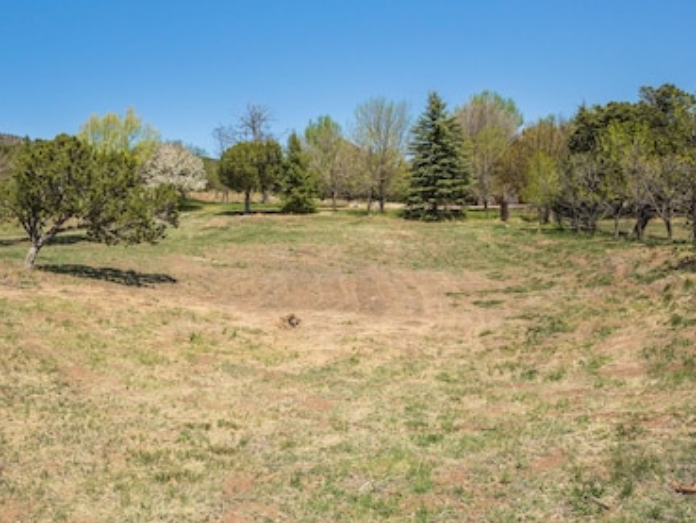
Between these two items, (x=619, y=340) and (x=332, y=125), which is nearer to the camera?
(x=619, y=340)

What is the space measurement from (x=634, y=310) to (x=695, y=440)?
35.3 ft

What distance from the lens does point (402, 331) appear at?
18.6 metres

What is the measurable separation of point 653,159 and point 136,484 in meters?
31.1

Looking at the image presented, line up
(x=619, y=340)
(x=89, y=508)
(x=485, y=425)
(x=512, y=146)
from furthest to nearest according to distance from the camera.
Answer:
1. (x=512, y=146)
2. (x=619, y=340)
3. (x=485, y=425)
4. (x=89, y=508)

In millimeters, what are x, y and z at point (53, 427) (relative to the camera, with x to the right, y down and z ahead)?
(-4554, 2558, 9103)

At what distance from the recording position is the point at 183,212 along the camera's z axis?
6683cm

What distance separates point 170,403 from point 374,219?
1850 inches

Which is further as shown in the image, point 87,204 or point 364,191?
point 364,191

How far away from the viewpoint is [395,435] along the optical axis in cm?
957

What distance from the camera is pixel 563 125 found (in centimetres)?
6857

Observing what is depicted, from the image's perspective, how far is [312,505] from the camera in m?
7.08

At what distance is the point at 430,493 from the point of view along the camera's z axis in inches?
287

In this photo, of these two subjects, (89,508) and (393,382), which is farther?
(393,382)

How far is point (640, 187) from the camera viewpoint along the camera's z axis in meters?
32.1

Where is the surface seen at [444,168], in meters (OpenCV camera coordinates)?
(8.88, -8.93, 58.70)

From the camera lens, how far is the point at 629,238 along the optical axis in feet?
116

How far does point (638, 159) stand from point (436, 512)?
2937cm

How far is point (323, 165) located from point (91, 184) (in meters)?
52.3

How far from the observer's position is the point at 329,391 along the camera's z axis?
12.3 meters

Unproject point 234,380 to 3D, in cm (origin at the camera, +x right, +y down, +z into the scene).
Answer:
(-243, 248, 1287)

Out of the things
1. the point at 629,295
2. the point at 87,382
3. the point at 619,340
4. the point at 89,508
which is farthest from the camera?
the point at 629,295

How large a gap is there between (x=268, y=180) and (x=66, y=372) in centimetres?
5276
